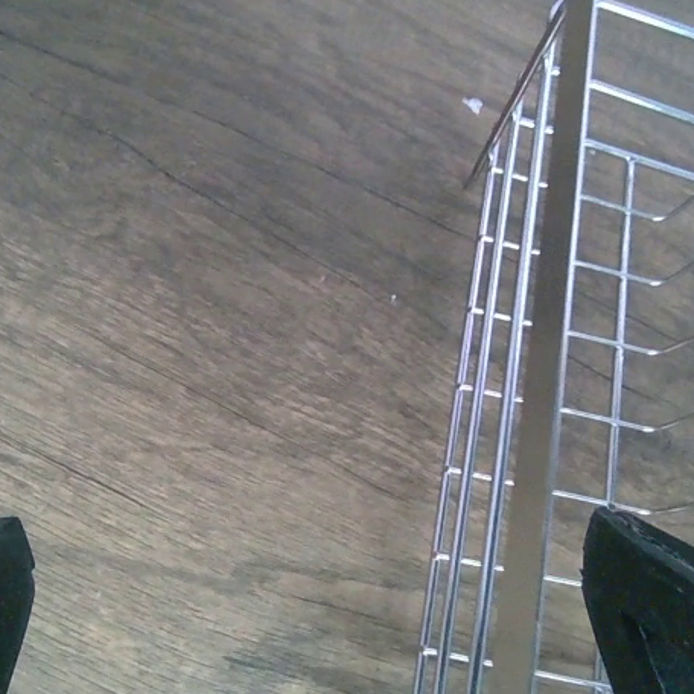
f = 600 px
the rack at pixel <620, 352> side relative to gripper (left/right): right
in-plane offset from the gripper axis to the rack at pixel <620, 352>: 0.140 m to the right, then 0.046 m down
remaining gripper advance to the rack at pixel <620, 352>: 0.163 m
